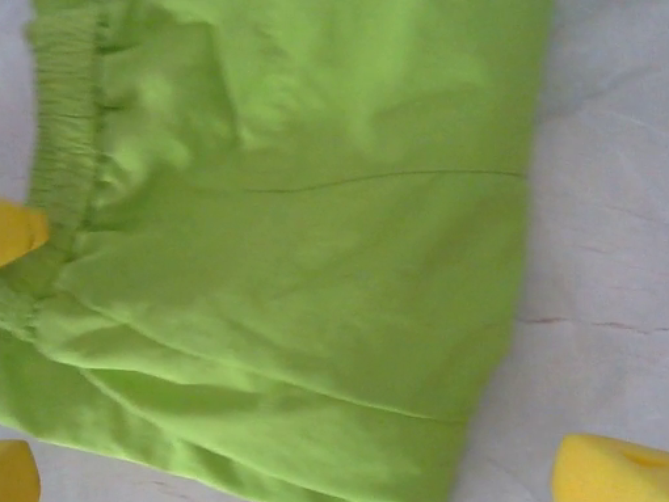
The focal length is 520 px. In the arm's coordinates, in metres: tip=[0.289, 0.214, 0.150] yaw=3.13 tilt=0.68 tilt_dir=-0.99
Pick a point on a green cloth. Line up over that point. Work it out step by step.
Green cloth: pixel (261, 309)
Going straight down, the gripper lands at: (403, 393)
Gap right in the picture ≈ -0.050 m
Gap up in the picture ≈ 0.029 m
Picture right, in the arm's axes = (cos(yaw), sin(yaw)) = (cos(3.13), sin(3.13)) = (-1.000, 0.012)
Picture up, in the arm's axes = (-sin(yaw), cos(yaw)) = (-0.012, -1.000)
Move = gap right · picture right + gap up · picture up = -0.050 · (-1.000, 0.012) + 0.029 · (-0.012, -1.000) = (0.050, -0.030) m
Goal = tip + move = (0.289, 0.214) + (0.050, -0.030) = (0.339, 0.184) m
Distance to move = √(0.050² + (-0.030)²) = 0.058 m
Already lined up (within 0.02 m)? 0.058 ≥ 0.02, so no
